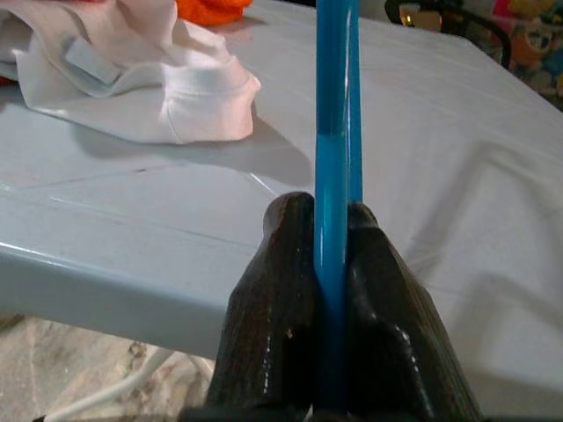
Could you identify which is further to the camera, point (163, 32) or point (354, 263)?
point (163, 32)

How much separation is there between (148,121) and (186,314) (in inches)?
4.96

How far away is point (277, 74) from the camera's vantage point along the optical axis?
1.216 ft

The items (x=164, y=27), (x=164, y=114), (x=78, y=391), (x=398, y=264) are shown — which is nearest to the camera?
(x=398, y=264)

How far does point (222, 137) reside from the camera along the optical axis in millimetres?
222

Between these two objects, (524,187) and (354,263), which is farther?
(524,187)

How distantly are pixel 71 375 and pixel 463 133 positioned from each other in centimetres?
91.3

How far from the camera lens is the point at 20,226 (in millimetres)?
156

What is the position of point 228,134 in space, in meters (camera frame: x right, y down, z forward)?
(-0.032, -0.045, 0.222)

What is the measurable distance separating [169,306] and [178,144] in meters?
0.115

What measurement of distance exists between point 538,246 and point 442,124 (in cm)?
16.6

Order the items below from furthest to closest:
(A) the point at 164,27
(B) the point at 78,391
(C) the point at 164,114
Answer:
(B) the point at 78,391 → (A) the point at 164,27 → (C) the point at 164,114

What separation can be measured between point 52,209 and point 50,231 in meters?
0.015

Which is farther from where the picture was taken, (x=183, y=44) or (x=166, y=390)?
(x=166, y=390)

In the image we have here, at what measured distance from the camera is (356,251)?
0.226 feet

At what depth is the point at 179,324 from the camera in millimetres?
150

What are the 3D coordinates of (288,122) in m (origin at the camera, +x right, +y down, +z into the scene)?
(0.007, -0.065, 0.278)

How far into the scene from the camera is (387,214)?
0.688ft

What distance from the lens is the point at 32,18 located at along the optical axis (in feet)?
0.678

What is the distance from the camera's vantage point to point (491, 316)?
0.159 meters

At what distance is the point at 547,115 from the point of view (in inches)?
16.30

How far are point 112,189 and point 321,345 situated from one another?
0.157 metres

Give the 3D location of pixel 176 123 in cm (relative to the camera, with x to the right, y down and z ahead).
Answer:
(-6.1, -4.9, 21.0)
